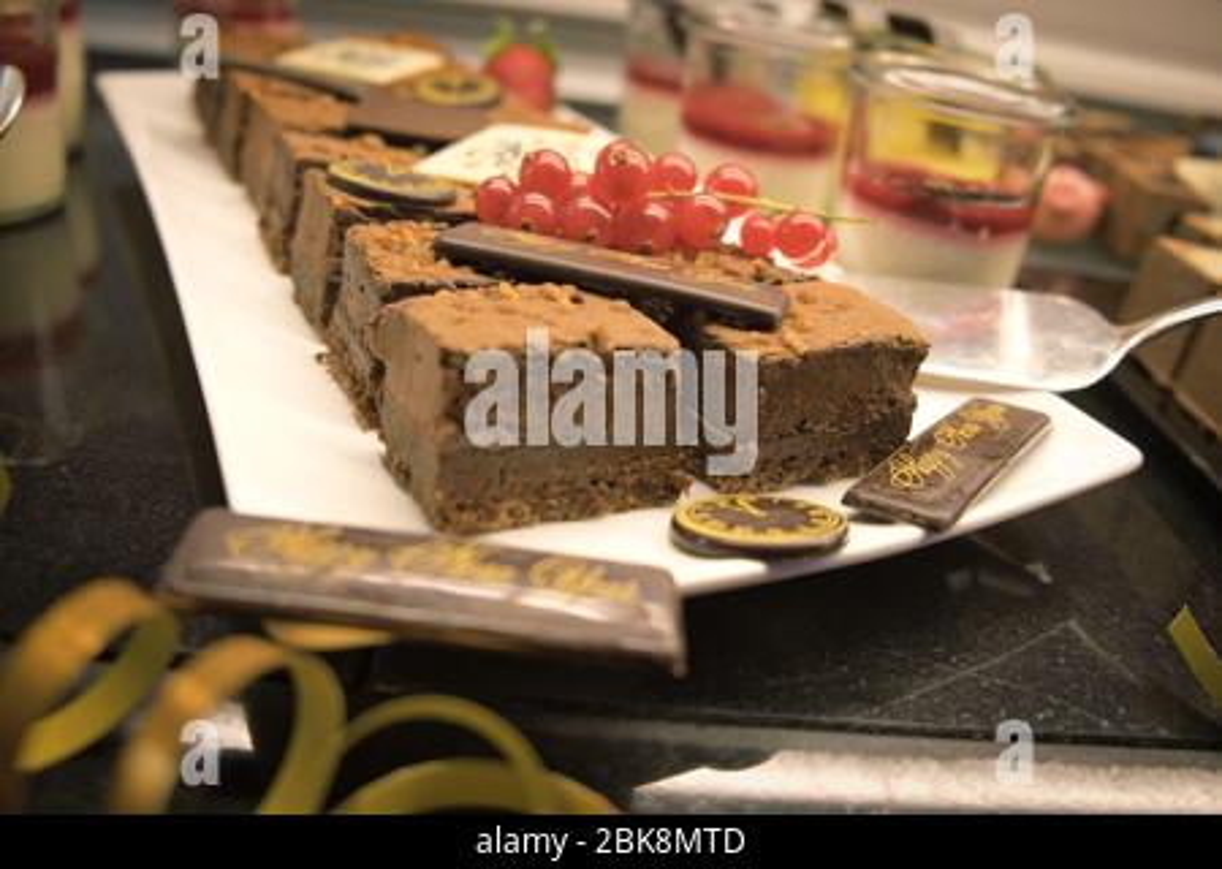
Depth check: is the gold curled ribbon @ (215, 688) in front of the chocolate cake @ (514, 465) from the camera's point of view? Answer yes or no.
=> yes
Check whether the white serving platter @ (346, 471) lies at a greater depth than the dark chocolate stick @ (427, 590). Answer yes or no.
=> yes
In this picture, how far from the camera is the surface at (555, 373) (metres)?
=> ~0.335 m
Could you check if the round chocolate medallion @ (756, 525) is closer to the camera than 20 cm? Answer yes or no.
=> no
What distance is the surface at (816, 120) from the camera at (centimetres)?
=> ~51.7 cm
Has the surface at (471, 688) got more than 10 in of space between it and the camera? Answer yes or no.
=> yes
